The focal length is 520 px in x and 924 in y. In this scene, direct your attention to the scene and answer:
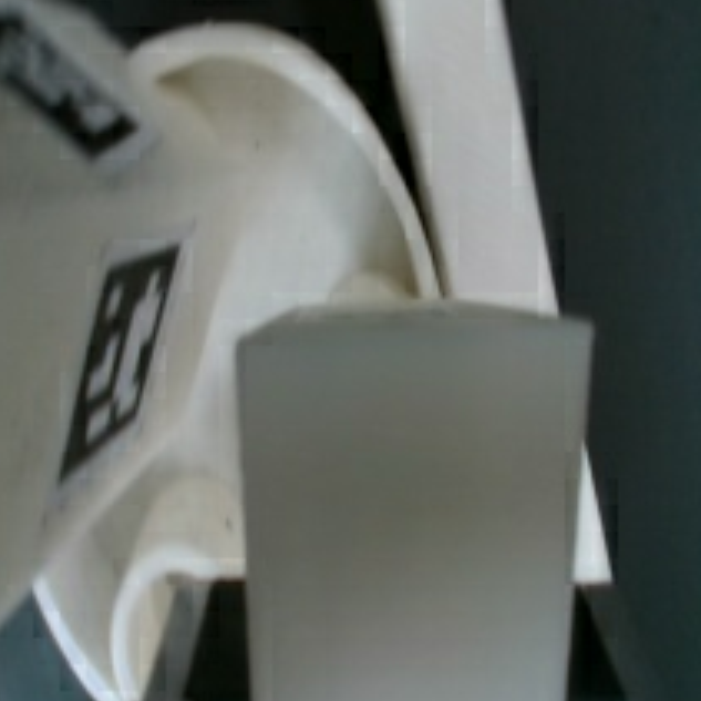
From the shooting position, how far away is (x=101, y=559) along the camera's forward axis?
0.479 feet

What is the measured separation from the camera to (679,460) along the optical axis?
6.19 inches

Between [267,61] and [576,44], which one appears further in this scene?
[576,44]

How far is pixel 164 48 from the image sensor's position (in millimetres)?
108

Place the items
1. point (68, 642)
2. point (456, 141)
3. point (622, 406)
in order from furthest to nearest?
point (622, 406)
point (68, 642)
point (456, 141)

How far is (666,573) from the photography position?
0.538ft

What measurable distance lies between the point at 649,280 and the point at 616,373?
0.056 feet

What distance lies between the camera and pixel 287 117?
12.5 cm

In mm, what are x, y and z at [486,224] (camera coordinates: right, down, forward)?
(29, -15, 113)

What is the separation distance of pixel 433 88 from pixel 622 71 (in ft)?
0.21

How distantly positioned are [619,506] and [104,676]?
148 mm

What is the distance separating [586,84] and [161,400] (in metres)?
0.12

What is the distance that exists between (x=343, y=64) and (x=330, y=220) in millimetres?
22

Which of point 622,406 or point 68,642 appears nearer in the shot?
point 68,642

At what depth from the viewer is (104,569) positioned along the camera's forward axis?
0.15 meters

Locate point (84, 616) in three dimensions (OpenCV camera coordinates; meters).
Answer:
(-0.068, 0.038, 0.137)

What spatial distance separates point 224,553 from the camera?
14.4 cm

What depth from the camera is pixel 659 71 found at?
0.449ft

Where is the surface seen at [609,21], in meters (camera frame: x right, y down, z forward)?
(0.067, -0.048, 0.134)

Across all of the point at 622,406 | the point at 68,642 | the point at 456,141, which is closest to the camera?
the point at 456,141

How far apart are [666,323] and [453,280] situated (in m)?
0.08

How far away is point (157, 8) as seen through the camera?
0.13 meters

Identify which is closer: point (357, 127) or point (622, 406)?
point (357, 127)
